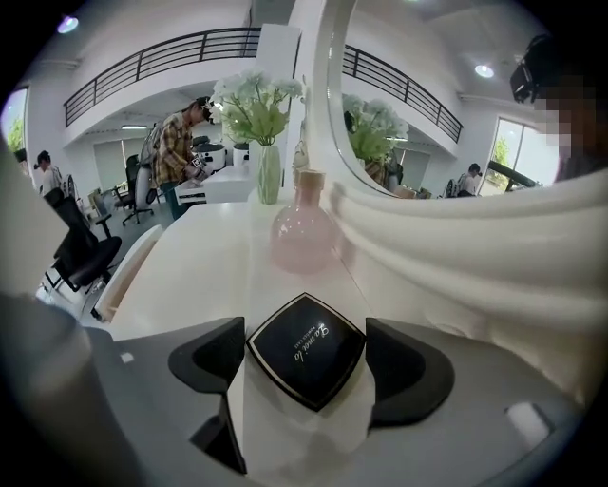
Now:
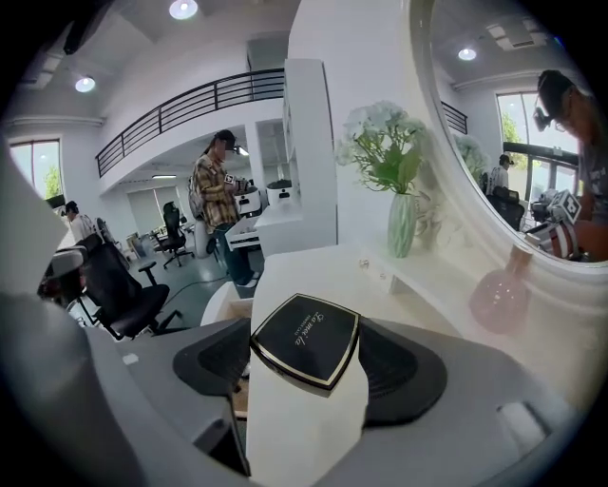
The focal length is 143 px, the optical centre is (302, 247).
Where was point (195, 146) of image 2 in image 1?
[171, 97]
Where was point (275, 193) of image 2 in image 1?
[240, 154]
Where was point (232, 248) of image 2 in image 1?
[180, 203]
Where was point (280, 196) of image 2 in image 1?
[245, 157]
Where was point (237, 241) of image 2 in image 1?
[185, 195]
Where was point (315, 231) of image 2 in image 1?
hidden
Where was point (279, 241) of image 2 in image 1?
[224, 198]
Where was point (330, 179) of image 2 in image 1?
[279, 144]
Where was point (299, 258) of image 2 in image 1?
[216, 207]
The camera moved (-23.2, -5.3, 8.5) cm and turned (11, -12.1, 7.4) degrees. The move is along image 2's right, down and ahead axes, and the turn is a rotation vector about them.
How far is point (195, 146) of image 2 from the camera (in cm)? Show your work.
In image 1: (171, 97)
Lens distortion: too large to triangulate
Estimated depth ~ 261.7 cm
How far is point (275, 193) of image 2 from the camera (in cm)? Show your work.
In image 1: (240, 154)
Lens distortion: too large to triangulate
Estimated depth ~ 224.7 cm
